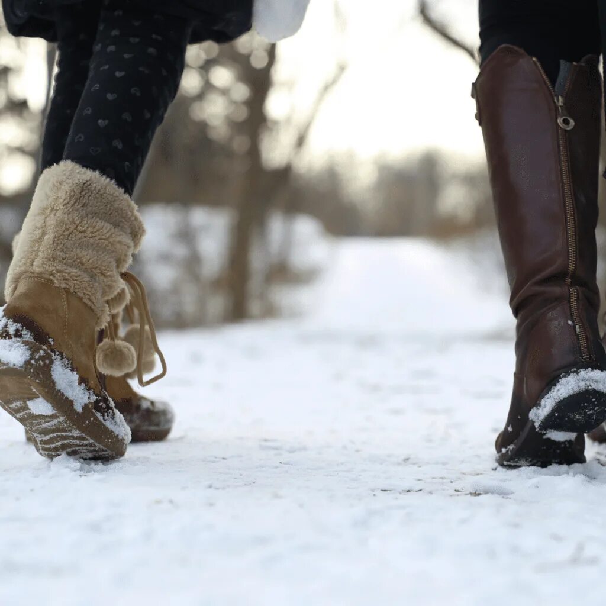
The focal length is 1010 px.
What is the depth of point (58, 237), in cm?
103.7
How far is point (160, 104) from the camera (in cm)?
110.3
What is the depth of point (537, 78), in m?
1.087
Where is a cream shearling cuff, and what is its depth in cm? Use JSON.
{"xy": [78, 237], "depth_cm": 104.2}
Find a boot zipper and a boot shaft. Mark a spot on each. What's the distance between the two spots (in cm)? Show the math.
Boot zipper: pixel (569, 207), depth: about 106.4 cm
Boot shaft: pixel (543, 173), depth: about 107.2 cm
Offset in the image plane: about 4.6 cm
Depth offset = 107.2 - 106.4 = 0.8 cm
Total distance = sqrt(offset in the image plane^2 + depth offset^2) = sqrt(4.6^2 + 0.8^2) = 4.7 cm
